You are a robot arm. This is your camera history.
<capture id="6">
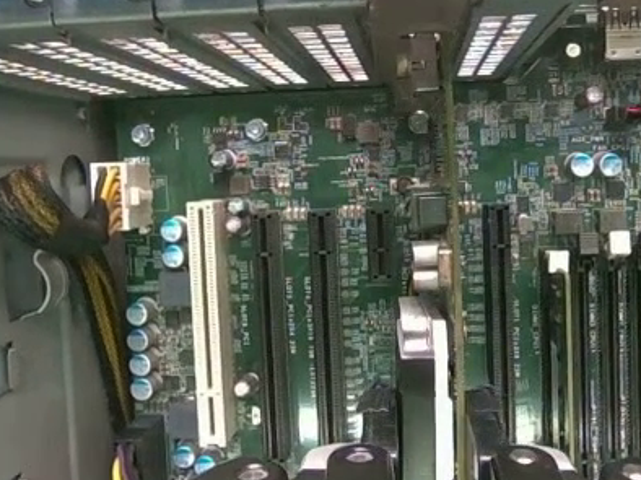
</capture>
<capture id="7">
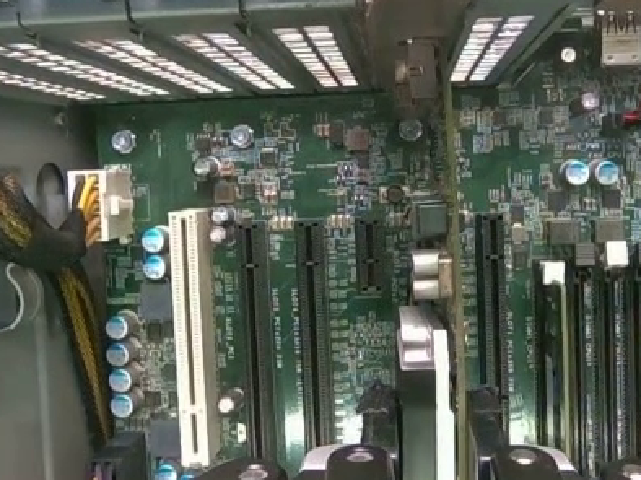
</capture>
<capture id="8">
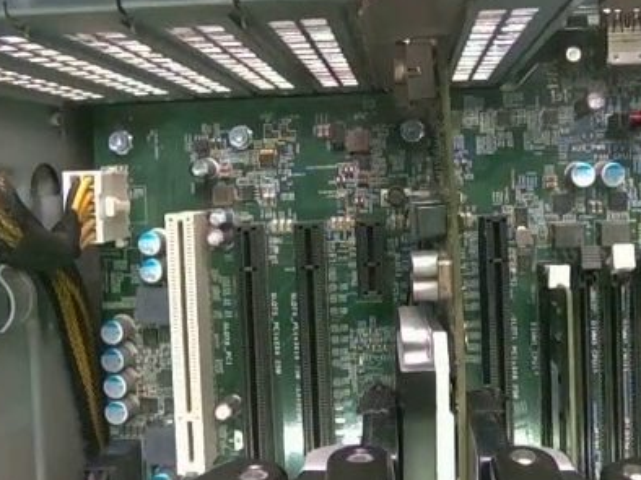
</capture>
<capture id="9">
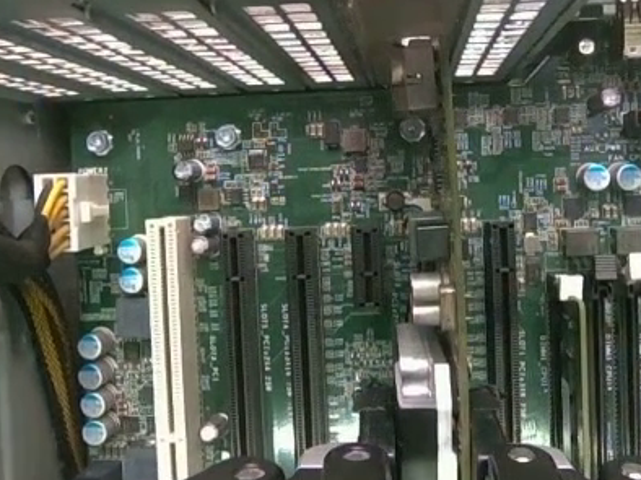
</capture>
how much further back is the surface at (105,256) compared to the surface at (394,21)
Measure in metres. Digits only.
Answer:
0.098
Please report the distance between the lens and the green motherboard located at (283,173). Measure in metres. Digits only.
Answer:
0.207
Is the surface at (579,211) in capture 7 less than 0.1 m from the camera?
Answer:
no
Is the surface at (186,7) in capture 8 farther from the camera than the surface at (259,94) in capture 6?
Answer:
no
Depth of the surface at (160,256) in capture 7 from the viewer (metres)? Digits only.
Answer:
0.230
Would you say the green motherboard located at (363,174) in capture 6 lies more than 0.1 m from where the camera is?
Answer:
yes
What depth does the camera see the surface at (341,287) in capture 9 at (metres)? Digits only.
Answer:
0.207
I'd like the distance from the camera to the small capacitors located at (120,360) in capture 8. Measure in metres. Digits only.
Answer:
0.228
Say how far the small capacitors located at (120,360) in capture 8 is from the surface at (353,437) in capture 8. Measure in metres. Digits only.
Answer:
0.083
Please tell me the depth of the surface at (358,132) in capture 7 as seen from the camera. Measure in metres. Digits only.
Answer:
0.221
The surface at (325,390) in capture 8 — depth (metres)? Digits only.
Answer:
0.225
